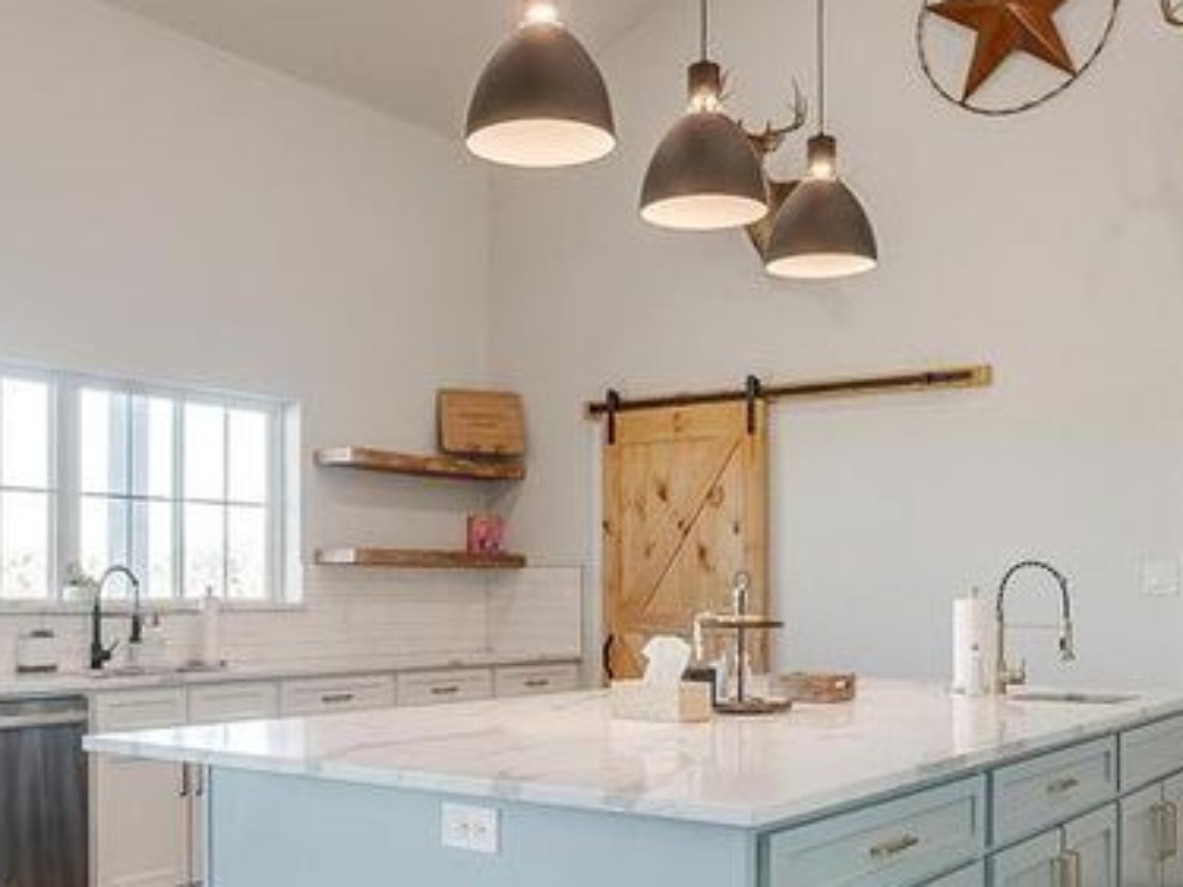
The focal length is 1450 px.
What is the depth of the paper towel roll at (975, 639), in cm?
401.6
